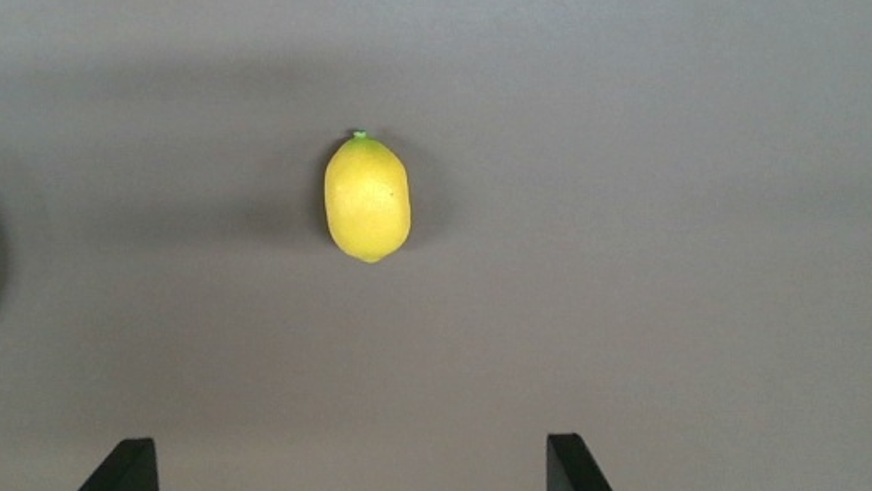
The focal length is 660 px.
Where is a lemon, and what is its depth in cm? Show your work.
Location: (368, 212)
Edges: (367, 134), (367, 260)
Size in the image = 260 − 134 = 126 px
Real size ≈ 8.9 cm
Depth = focal length × real size / size in the image = 660 × 8.9 / 126 = 46.6 cm
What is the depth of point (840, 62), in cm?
47.9
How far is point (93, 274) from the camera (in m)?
0.518
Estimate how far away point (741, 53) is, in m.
0.476
